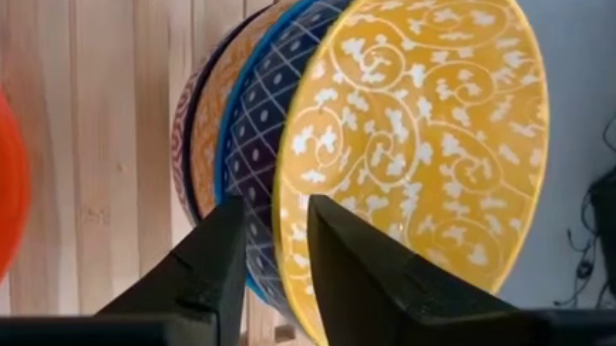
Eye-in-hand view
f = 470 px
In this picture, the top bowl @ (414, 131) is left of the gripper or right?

right

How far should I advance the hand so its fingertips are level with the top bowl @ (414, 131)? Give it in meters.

0.077

